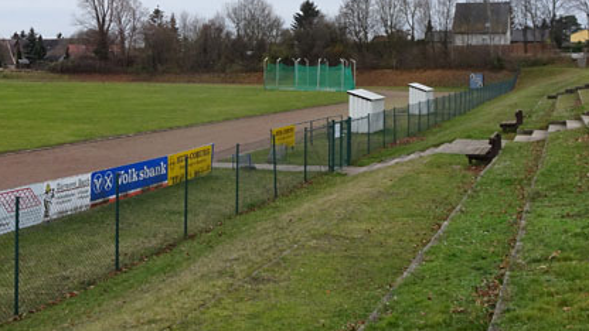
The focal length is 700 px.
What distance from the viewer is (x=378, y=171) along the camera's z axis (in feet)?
69.9

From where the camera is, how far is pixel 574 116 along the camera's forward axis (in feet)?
85.7

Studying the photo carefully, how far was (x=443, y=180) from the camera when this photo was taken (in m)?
18.2

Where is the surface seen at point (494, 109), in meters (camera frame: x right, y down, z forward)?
(11.31, -3.31, 41.93)

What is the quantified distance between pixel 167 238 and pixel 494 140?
11.6 meters

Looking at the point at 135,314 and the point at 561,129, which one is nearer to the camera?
the point at 135,314

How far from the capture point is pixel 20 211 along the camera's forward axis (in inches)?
505

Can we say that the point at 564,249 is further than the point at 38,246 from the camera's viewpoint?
No

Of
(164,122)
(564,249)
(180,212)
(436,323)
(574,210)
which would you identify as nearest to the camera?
(436,323)

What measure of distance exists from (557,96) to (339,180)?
971 inches

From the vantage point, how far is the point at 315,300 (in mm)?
9400

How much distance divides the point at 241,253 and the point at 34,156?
49.3 feet

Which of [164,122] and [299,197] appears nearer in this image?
[299,197]

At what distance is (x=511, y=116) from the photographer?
35.5 meters

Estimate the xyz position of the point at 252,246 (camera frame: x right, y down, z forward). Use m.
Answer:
(-0.80, 1.47, 13.05)

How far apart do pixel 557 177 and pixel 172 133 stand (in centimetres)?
2146

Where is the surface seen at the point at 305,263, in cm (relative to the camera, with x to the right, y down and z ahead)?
(13, 150, 1119)

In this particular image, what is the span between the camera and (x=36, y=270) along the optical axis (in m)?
12.0

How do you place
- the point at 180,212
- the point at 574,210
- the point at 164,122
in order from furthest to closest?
the point at 164,122
the point at 180,212
the point at 574,210

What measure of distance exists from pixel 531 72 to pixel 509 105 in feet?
132

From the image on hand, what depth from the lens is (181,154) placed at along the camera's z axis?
18.9 m

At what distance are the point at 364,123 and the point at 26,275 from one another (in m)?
20.1

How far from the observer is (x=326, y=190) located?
19.8 m
